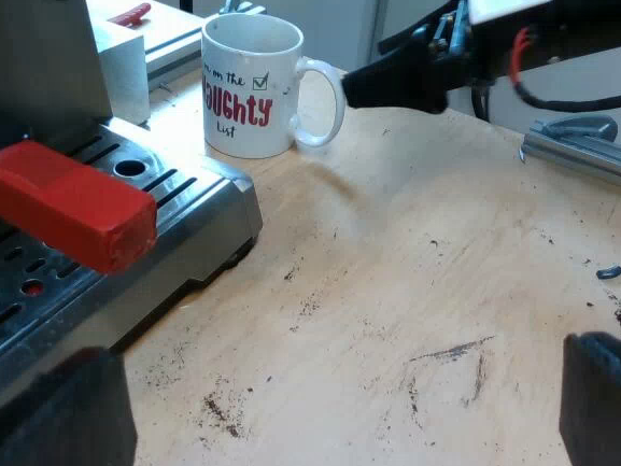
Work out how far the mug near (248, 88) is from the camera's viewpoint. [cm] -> About 51.7 cm.
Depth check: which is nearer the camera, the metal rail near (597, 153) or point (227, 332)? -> Point (227, 332).
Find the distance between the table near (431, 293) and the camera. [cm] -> About 44.7 cm.
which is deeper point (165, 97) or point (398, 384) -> Point (165, 97).
